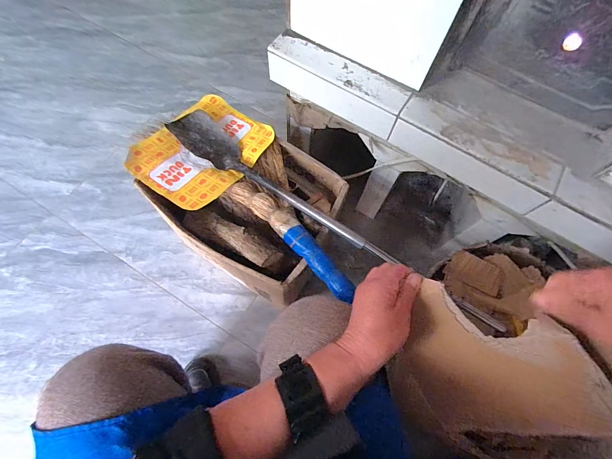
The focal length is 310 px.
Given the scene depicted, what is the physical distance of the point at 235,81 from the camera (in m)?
1.082

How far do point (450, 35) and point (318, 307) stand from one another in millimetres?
439

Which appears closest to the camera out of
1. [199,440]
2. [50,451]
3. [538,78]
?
[199,440]

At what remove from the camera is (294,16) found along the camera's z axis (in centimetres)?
50.2

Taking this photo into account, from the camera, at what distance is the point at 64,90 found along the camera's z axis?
3.115 feet

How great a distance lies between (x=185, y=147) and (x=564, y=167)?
58.8 centimetres

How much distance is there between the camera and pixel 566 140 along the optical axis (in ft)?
1.547

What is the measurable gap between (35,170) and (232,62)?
715mm

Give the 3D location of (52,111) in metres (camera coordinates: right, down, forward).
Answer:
(-0.757, -0.354, 0.936)

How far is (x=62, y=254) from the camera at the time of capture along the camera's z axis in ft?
2.759

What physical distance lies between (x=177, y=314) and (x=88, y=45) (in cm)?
101.6

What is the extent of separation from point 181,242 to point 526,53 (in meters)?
0.806

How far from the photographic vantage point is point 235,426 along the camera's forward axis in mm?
263

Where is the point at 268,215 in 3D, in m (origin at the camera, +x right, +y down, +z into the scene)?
(-0.064, -0.024, 0.539)

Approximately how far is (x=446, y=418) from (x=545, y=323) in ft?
0.557

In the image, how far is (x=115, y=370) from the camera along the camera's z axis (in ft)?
1.080

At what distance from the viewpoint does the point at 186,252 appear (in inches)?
32.73

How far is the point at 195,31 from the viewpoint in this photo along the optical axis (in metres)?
1.197

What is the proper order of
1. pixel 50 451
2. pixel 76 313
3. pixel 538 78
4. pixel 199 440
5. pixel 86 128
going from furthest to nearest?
pixel 86 128 → pixel 76 313 → pixel 538 78 → pixel 50 451 → pixel 199 440

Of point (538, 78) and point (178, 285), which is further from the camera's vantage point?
point (178, 285)

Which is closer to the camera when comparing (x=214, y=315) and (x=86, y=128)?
(x=214, y=315)

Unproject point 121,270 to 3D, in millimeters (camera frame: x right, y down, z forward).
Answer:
(-480, 106, 812)

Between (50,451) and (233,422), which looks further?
(50,451)
